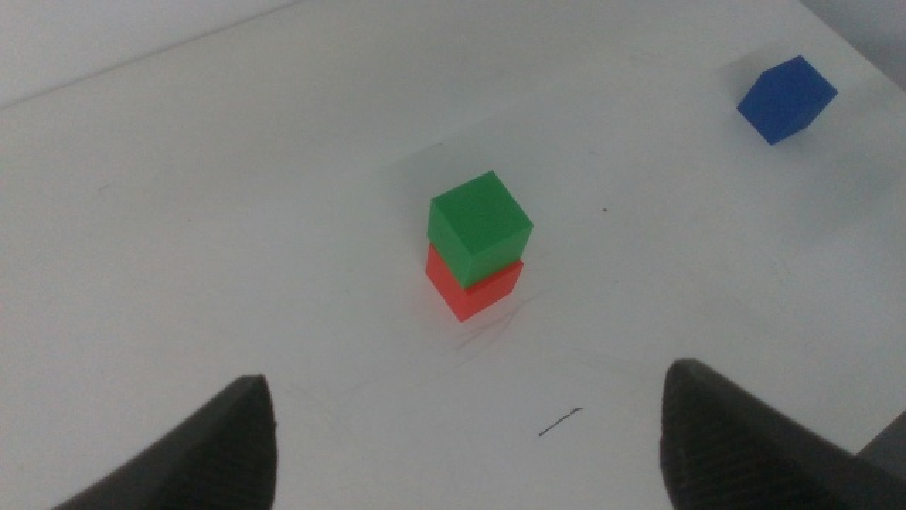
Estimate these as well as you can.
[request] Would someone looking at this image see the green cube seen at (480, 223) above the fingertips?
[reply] yes
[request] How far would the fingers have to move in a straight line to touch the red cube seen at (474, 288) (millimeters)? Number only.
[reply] 330
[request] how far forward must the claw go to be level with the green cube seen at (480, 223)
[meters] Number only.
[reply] 0.289
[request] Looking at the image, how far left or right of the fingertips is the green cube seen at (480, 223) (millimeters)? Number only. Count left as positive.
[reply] -14
